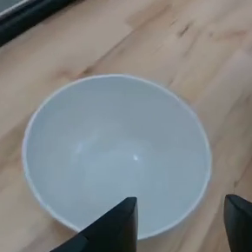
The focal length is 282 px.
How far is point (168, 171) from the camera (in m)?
0.276
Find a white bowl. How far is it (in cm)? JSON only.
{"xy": [116, 152], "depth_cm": 29.5}
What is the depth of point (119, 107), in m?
0.281
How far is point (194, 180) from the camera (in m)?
0.242
